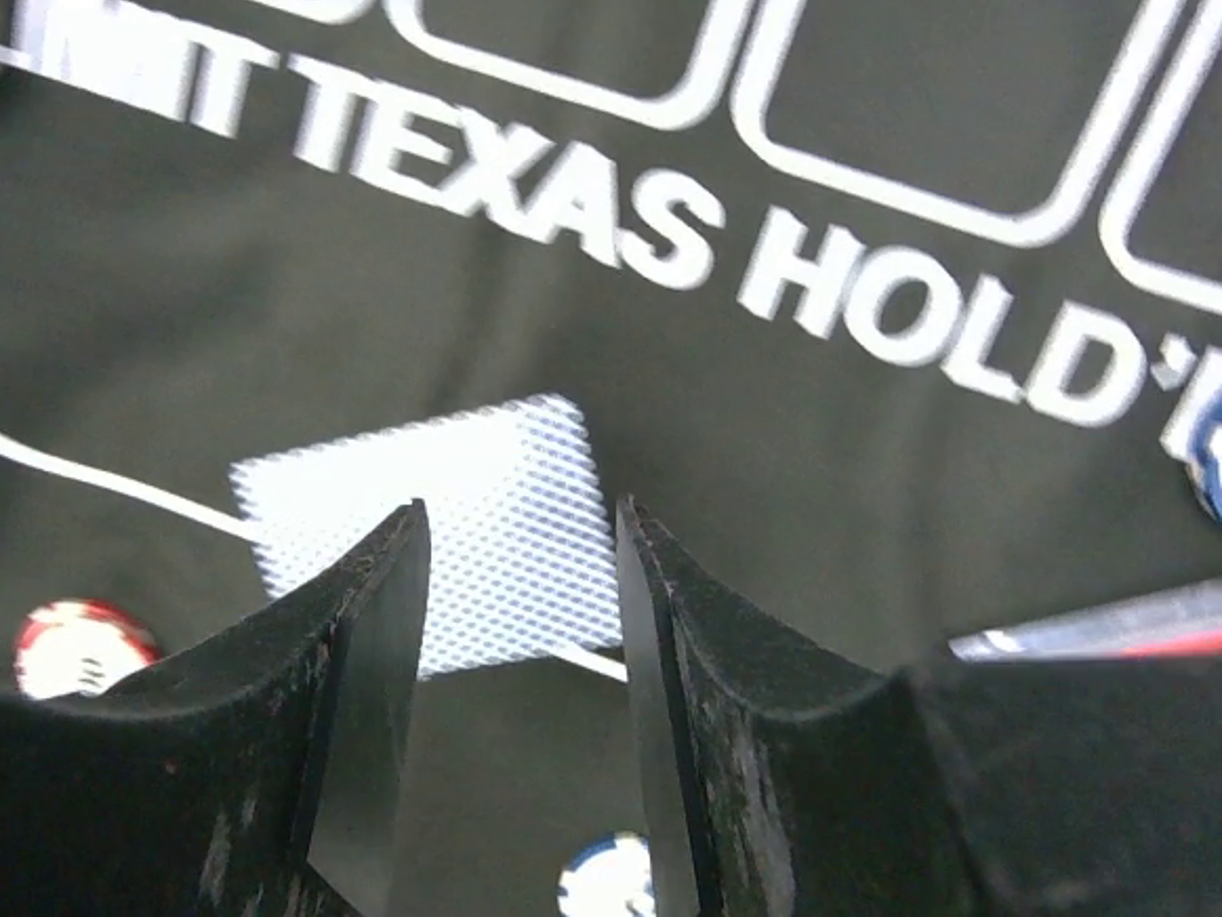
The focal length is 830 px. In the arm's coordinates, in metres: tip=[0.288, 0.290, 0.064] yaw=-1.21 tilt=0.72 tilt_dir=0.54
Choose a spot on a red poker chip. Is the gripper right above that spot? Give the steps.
Red poker chip: at (78, 644)
Where the gripper would land: (561, 464)
Offset right in the picture ≈ -0.132 m
Offset up in the picture ≈ -0.052 m
Picture right, in the arm's axes = (cos(yaw), sin(yaw)) = (cos(-1.21), sin(-1.21)) = (0.353, -0.936)
Picture up, in the arm's axes = (-sin(yaw), cos(yaw)) = (0.936, 0.353)
Move = offset right * picture right + offset up * picture up = -0.132 * (0.353, -0.936) + (-0.052) * (0.936, 0.353) = (-0.095, 0.105) m
Goal = tip + move = (0.288, 0.290) + (-0.095, 0.105) = (0.193, 0.395) m
Length of the move = sqrt((-0.095)^2 + 0.105^2) = 0.142 m
Lined up (within 0.02 m)? 0.142 >= 0.02, so no
